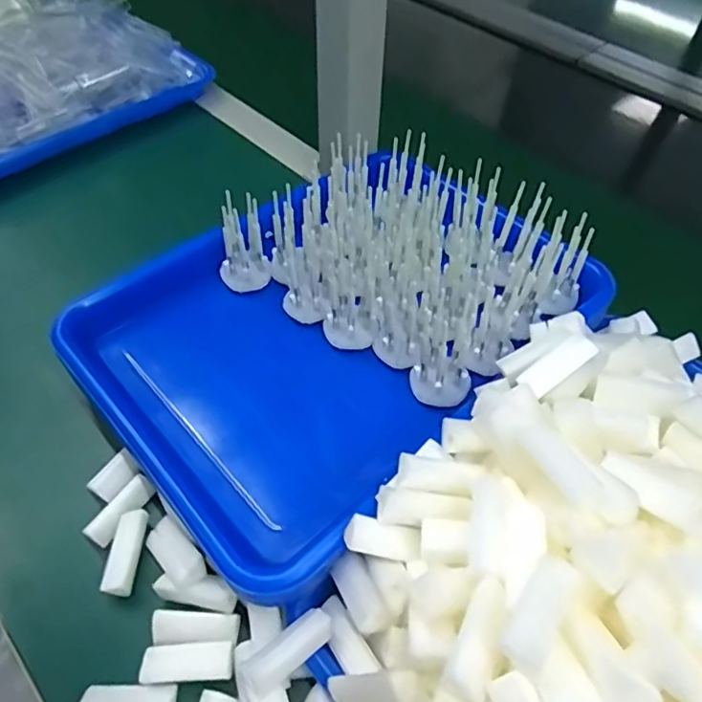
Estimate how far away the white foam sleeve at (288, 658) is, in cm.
27.8
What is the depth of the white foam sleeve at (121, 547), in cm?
33.3
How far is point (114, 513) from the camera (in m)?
0.35
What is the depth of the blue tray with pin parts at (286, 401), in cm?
40.1
